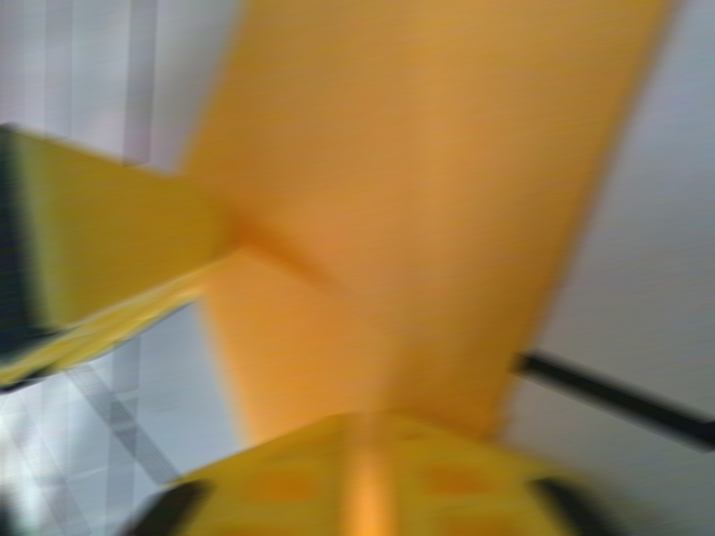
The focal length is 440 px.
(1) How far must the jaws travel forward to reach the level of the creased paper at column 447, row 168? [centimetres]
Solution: 1.5 cm.
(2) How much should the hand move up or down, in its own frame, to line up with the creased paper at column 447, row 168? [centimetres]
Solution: 5.3 cm up.
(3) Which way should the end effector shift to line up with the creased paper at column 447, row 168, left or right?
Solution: Right.
